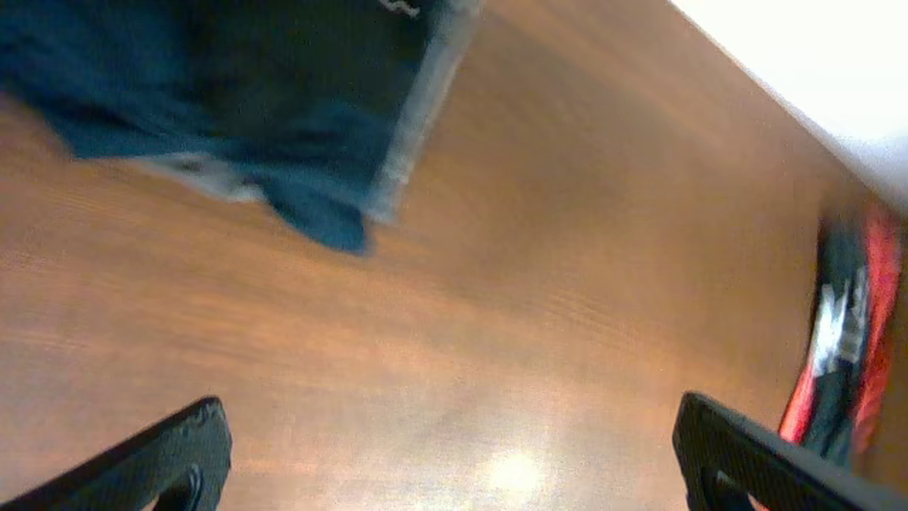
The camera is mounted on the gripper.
Relative to the gripper, the navy garment at pixel (118, 91) is on the left.
